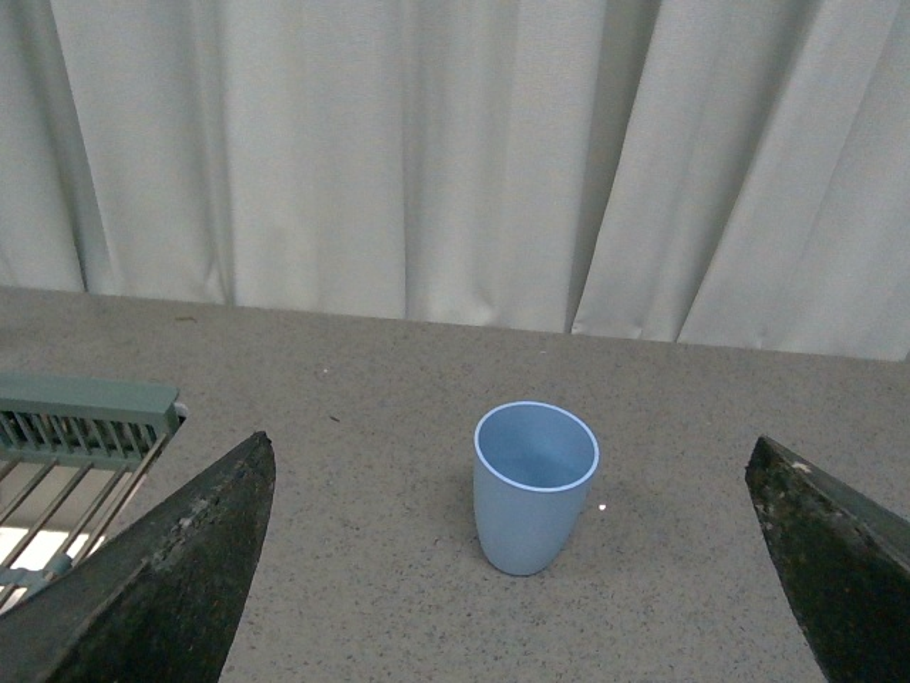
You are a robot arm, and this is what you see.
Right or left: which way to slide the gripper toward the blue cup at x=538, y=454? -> Right
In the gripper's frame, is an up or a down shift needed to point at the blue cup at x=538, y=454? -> Down
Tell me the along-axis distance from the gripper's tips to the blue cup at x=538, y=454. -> 9.4 in
